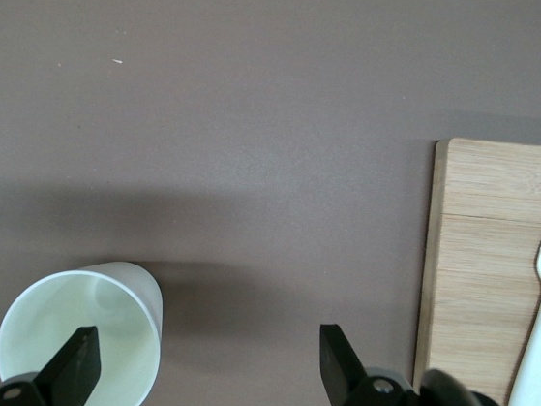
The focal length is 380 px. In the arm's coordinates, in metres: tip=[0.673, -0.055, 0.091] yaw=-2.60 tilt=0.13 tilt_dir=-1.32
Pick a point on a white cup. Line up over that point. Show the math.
White cup: pixel (113, 297)
Where the gripper would land: (211, 282)
Offset right in the image ~ -0.066 m
Offset up in the image ~ -0.011 m
Image right, in the arm's axes = (cos(yaw), sin(yaw)) = (cos(-2.60), sin(-2.60)) = (-0.857, -0.516)
Image up, in the arm's axes = (-sin(yaw), cos(yaw)) = (0.516, -0.857)
Move = offset right * image right + offset up * image up = -0.066 * (-0.857, -0.516) + (-0.011) * (0.516, -0.857) = (0.051, 0.043) m
Goal = tip + move = (0.673, -0.055) + (0.051, 0.043) = (0.724, -0.012) m
Distance to move = sqrt(0.051**2 + 0.043**2) = 0.067 m
Lined up before the move (within 0.02 m)? 0.067 >= 0.02, so no
